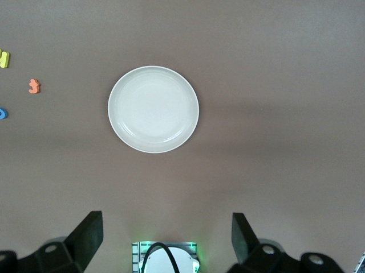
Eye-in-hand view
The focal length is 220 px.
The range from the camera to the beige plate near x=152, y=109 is 0.502 meters.
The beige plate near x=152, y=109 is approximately 0.199 meters in width.
